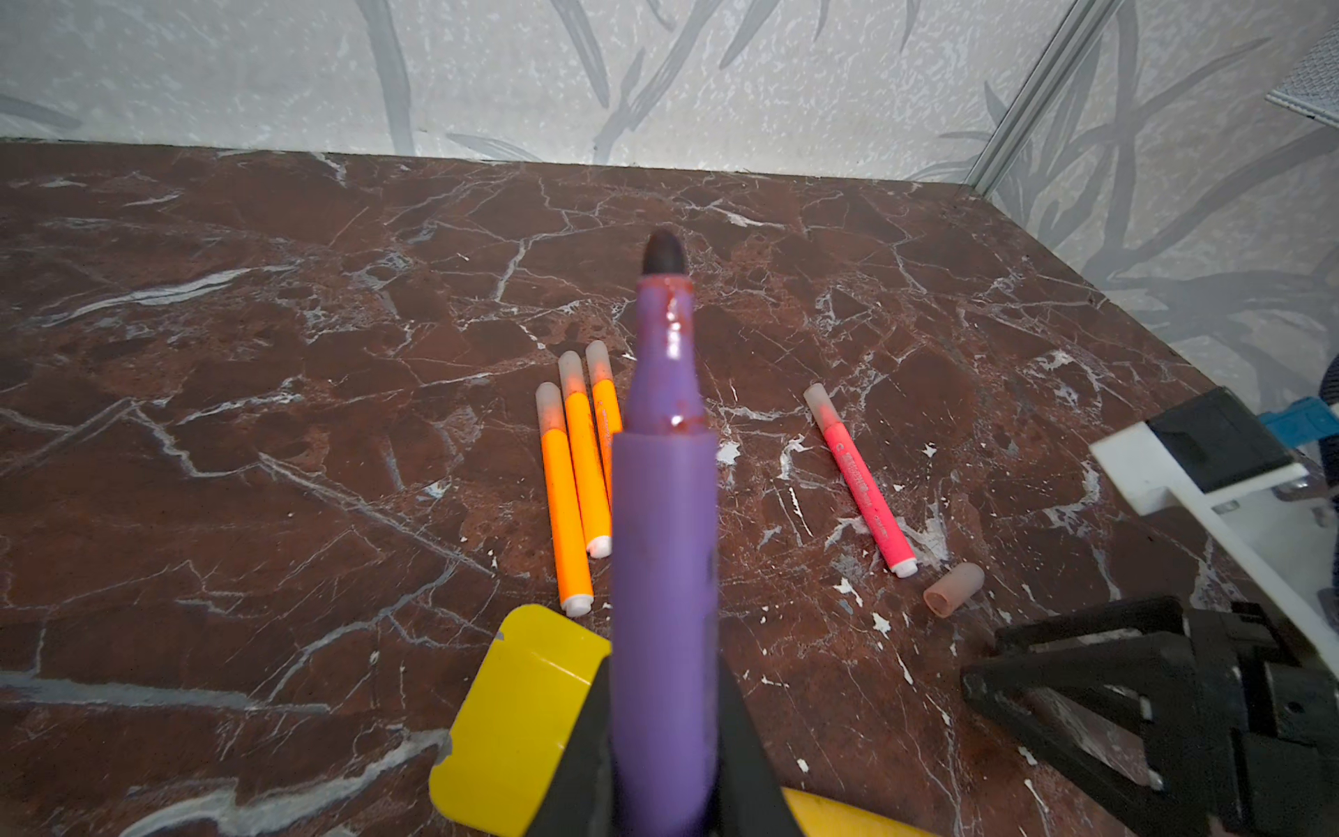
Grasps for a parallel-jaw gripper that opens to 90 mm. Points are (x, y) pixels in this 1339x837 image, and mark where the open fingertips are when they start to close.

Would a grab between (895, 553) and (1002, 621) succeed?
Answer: No

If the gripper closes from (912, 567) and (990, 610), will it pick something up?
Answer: No

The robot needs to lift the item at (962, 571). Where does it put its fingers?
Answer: [[925, 561], [977, 621]]

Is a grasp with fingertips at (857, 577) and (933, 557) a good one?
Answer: No

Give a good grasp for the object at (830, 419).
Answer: [[824, 478], [879, 478]]

